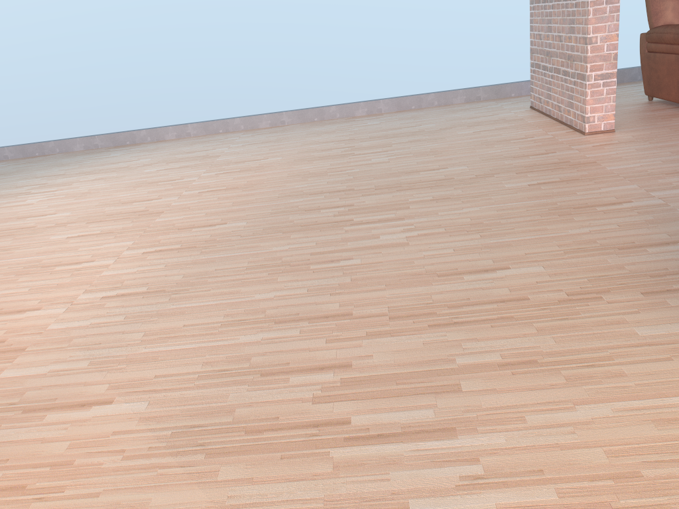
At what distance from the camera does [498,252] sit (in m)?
2.41

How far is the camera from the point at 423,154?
423 centimetres

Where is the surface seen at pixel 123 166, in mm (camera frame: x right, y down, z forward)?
(-1950, -791, 5296)

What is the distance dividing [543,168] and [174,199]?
2.36m

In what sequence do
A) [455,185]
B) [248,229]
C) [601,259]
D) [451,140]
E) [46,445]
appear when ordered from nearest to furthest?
[46,445] < [601,259] < [248,229] < [455,185] < [451,140]

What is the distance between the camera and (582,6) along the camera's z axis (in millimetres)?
3948

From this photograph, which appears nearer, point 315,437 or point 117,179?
point 315,437

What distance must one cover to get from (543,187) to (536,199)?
0.73 feet

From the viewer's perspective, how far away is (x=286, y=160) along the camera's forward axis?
4656mm

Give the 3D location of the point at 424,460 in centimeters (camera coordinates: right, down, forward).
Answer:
(19, 47, 135)

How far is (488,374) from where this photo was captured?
1.63 m

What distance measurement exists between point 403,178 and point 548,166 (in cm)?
87

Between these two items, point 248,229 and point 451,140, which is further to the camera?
point 451,140

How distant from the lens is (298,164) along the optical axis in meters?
4.44

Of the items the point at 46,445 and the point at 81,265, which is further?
the point at 81,265

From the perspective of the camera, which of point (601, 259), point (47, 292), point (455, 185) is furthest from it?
point (455, 185)

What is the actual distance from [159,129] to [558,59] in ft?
13.6

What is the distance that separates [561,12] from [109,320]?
153 inches

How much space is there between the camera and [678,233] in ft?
7.73

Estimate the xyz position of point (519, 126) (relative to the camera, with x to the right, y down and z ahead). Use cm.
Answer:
(145, -103, 474)

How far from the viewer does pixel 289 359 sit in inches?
72.2

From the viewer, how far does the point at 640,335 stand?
171cm

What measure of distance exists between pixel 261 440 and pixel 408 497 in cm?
42
